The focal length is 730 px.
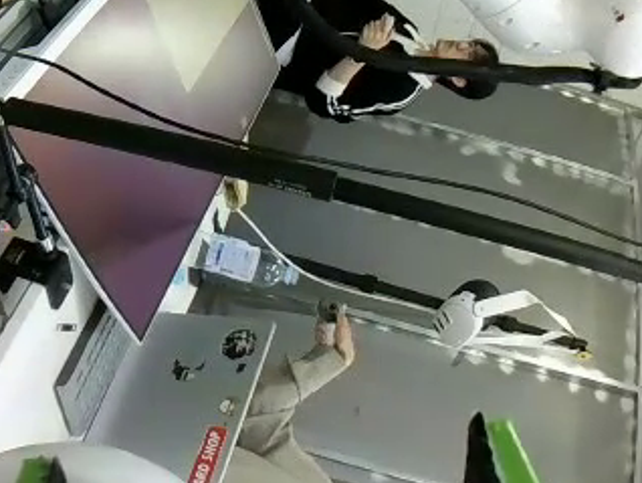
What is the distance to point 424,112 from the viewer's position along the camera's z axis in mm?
3782

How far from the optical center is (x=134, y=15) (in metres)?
0.849

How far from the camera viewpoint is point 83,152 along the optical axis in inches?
29.51

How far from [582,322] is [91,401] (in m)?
2.617

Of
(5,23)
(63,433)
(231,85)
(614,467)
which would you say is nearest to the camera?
(5,23)

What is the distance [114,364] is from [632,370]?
265.3cm

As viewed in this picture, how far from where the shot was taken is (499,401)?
9.859ft

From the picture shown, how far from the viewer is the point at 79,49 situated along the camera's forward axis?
2.463ft

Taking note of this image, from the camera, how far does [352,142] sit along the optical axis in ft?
11.693

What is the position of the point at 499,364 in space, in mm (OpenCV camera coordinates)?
(791, 531, 3117)

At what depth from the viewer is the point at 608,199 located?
3563mm

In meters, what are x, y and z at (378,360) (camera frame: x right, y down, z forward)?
(0.252, 0.508, 3.103)

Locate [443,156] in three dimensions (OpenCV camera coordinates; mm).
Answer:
(609, -419, 3575)

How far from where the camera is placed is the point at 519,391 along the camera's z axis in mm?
3034

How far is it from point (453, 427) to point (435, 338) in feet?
1.369

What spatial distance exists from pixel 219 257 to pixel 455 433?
77.27 inches

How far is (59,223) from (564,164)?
131.05 inches

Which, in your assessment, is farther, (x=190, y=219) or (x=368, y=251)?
(x=368, y=251)

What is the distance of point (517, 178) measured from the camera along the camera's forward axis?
3542mm

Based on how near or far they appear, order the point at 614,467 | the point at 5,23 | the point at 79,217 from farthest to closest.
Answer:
the point at 614,467 > the point at 79,217 > the point at 5,23

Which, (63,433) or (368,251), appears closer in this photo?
(63,433)

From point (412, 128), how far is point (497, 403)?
1456 mm

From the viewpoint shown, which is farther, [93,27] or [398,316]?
[398,316]
